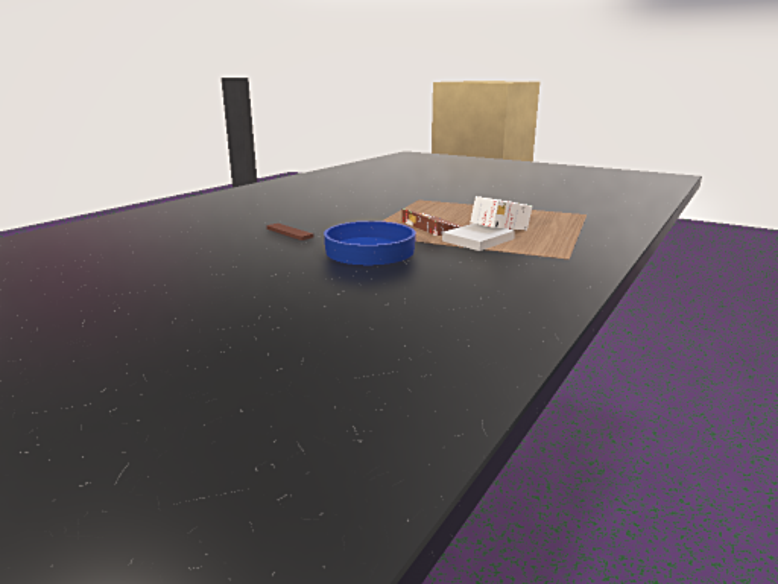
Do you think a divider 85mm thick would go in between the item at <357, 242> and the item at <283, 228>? No.
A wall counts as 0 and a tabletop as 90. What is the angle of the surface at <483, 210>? 14 degrees.
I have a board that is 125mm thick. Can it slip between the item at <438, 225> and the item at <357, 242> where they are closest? No.
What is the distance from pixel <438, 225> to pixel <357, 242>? 131mm.
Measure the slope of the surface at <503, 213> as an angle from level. 89 degrees.
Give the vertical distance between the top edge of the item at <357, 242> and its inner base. 24mm.
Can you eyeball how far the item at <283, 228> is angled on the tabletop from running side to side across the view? 45 degrees.
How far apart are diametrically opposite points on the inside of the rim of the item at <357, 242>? 121mm.
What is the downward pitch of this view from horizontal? 21 degrees.
